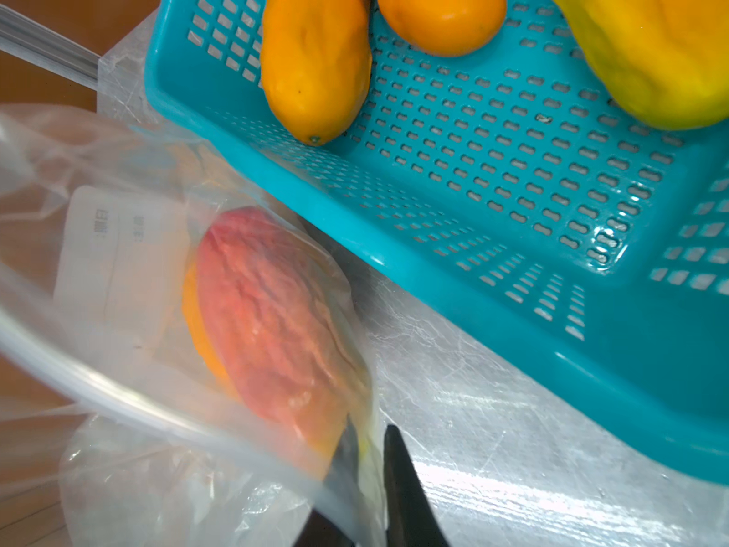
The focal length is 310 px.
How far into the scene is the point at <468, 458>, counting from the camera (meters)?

I'd estimate 0.199 meters.

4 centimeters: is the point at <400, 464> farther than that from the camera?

yes

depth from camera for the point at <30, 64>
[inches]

About 19.0 inches from the camera.

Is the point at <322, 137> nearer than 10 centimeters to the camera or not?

no

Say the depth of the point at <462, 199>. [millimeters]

I'd estimate 201 millimeters.

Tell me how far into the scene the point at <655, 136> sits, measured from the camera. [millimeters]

Depth: 153 millimeters.

